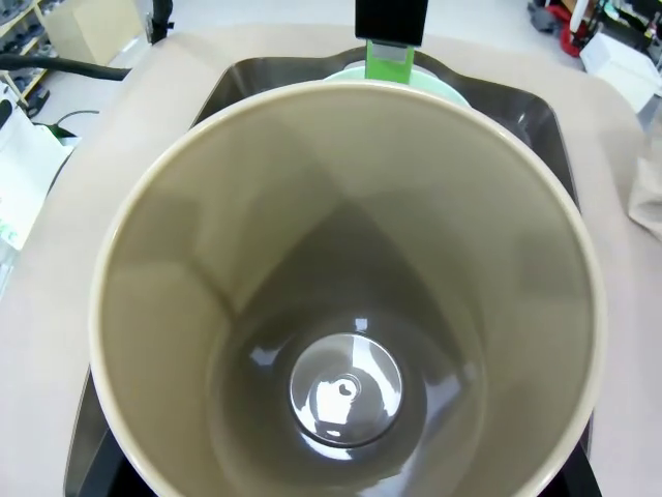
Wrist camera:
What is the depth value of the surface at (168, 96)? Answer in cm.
The surface at (168, 96) lies at roughly 32.9 centimetres from the camera.
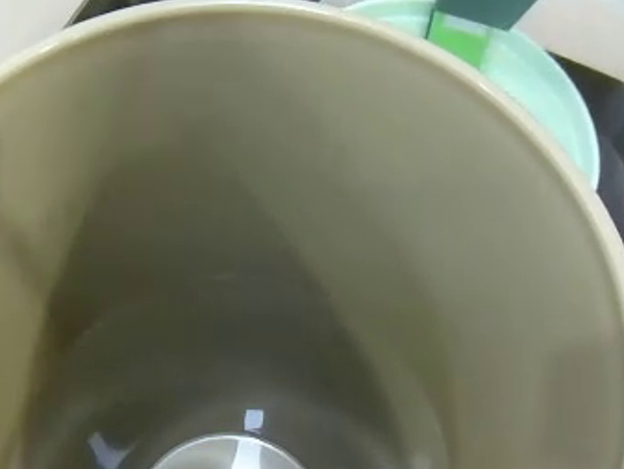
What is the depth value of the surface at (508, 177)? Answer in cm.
The surface at (508, 177) lies at roughly 10.0 centimetres from the camera.
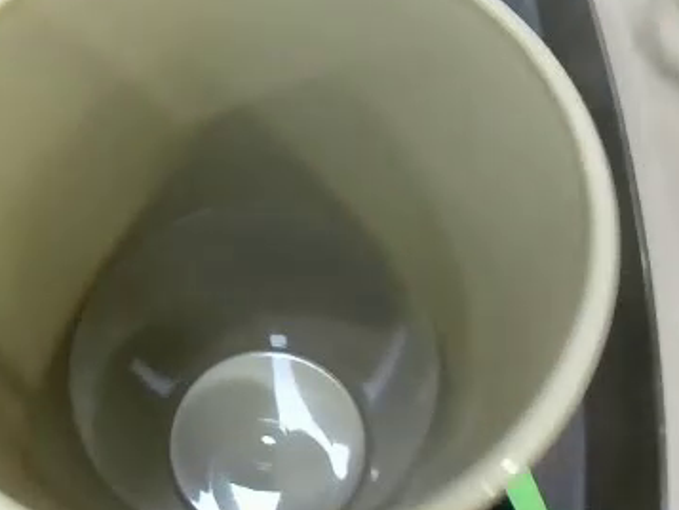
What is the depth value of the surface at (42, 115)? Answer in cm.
The surface at (42, 115) lies at roughly 9.8 centimetres from the camera.
